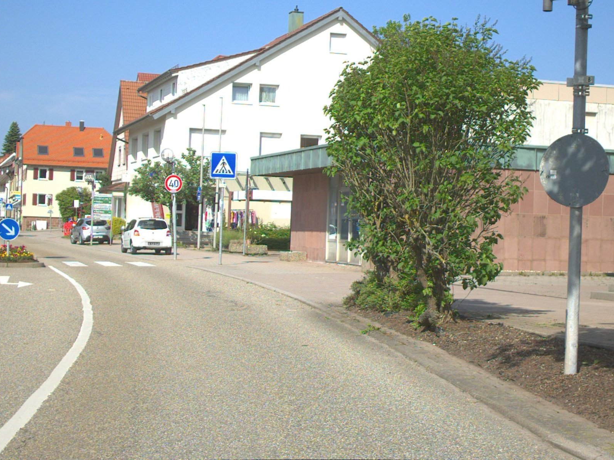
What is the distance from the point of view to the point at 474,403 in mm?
10409

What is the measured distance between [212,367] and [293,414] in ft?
9.67

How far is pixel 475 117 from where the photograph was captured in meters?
16.1

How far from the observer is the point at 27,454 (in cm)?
808

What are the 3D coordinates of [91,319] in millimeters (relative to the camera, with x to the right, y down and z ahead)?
(-2952, 1224, 18072)

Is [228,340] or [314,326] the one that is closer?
[228,340]

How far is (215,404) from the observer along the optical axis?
398 inches

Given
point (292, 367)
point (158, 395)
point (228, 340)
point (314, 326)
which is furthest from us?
point (314, 326)

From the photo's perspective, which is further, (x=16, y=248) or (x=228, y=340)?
(x=16, y=248)

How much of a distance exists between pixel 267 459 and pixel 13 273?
75.3 ft

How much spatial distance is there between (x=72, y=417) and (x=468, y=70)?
7.13 meters

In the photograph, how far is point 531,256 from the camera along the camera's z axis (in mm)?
34801

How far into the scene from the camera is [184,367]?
41.3 feet

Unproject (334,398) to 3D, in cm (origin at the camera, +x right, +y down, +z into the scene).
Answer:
(23, 136, 1069)

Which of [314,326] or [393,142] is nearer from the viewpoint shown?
[393,142]

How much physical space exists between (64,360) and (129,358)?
0.68 meters

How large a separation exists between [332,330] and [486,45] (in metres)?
4.12

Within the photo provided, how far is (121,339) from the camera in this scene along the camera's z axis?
49.9 feet

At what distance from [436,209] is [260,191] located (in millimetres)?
43473

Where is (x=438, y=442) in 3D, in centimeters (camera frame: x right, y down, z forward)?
(86, 138, 861)

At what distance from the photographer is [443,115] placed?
14.5 metres

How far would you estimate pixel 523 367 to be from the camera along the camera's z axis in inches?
475

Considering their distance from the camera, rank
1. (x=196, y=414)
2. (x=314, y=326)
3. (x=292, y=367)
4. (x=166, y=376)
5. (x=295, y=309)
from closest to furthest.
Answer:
(x=196, y=414) → (x=166, y=376) → (x=292, y=367) → (x=314, y=326) → (x=295, y=309)
